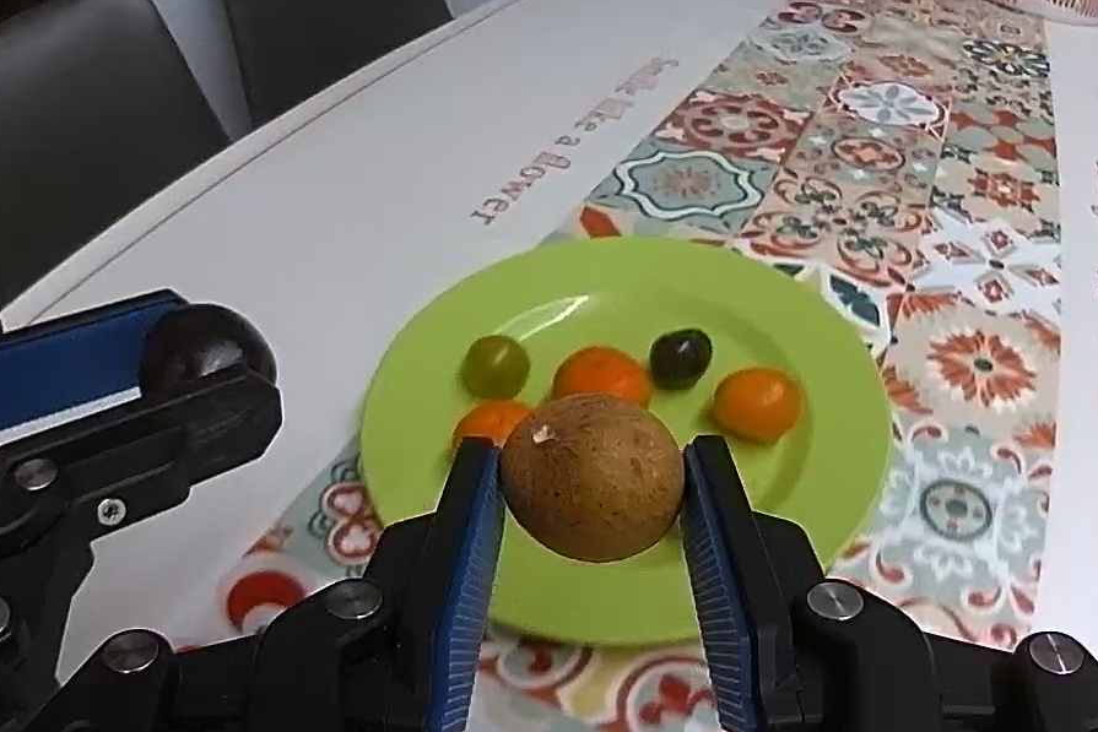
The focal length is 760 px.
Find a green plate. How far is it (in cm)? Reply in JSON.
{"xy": [816, 487], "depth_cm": 27.2}
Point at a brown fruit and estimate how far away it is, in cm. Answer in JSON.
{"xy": [594, 477], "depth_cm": 10.3}
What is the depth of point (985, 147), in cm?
50.7
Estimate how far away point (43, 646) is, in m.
0.07
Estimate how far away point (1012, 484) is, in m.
0.28
